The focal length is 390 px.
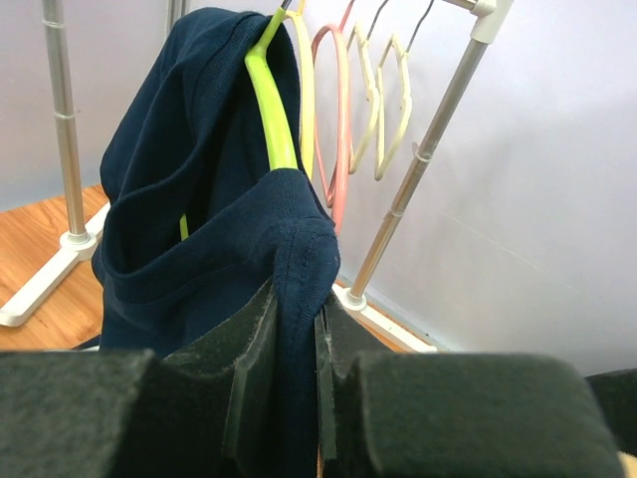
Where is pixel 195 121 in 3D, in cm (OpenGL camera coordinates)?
(-6.1, 5.8, -19.7)

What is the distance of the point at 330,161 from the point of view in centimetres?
77.1

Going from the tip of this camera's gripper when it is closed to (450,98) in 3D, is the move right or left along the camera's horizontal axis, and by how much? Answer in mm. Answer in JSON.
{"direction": "right", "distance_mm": 168}

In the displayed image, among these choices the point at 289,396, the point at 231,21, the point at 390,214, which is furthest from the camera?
the point at 390,214

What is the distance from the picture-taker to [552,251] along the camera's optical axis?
2.000 feet

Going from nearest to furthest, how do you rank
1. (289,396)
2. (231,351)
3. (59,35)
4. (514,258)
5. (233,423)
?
(233,423)
(231,351)
(289,396)
(59,35)
(514,258)

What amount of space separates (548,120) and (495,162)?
0.303ft

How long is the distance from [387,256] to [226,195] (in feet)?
2.002

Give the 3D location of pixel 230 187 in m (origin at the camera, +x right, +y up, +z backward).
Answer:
(-0.045, 0.026, -0.204)

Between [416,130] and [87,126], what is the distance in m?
0.666

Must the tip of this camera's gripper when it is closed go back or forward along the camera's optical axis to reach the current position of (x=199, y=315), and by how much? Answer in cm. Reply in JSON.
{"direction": "forward", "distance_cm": 3.6}

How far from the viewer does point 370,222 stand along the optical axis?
0.773 metres

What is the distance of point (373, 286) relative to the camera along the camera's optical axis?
82.7 cm

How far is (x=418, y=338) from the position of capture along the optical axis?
0.774 m

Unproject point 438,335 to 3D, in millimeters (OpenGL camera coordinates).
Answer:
(249, -200, -784)

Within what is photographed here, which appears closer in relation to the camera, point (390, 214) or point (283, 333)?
point (283, 333)

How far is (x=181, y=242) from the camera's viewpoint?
17.1 centimetres

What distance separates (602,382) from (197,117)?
1.941 ft

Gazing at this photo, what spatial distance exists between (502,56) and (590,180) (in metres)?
0.219

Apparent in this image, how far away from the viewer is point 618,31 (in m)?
0.478

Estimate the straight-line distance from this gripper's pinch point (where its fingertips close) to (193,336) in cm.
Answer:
7.4

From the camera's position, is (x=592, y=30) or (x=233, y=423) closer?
(x=233, y=423)

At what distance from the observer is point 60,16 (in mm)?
453

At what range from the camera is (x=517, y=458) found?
2.9 cm

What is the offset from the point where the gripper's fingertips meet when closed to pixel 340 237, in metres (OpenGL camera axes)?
(0.060, 0.018, -0.678)

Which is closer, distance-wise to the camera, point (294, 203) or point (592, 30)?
point (294, 203)
